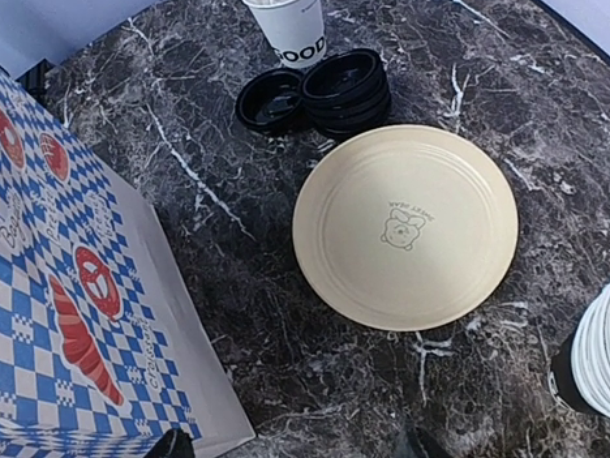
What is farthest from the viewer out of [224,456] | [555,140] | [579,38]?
[579,38]

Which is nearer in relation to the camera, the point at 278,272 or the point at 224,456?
the point at 224,456

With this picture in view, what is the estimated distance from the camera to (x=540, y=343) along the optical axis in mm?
329

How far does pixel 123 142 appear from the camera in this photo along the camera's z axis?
0.55 m

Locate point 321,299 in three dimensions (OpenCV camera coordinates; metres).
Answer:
(0.015, 0.063, 0.395)

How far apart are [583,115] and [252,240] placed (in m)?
0.38

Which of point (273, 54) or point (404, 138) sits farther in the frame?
point (273, 54)

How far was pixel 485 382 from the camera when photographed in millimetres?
328

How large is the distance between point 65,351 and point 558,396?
1.142ft

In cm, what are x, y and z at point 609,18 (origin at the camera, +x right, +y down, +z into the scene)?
(36.7, -25.0, 41.0)

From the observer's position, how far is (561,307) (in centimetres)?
33.6

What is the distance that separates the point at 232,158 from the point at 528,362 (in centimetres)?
36.2

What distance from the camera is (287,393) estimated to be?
364 millimetres

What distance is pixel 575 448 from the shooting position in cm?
28.4

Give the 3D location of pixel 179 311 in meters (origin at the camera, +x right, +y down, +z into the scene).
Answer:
(-0.108, 0.071, 0.371)

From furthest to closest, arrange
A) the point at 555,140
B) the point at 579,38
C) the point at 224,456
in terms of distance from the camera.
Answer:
the point at 579,38 → the point at 555,140 → the point at 224,456

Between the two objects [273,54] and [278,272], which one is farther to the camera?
[273,54]

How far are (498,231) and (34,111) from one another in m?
0.39

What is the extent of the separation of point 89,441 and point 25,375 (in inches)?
2.42

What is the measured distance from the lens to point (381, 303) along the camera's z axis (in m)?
0.37

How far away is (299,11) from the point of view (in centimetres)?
43.8

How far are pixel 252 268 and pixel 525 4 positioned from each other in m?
0.48

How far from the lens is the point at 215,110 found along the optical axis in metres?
0.53
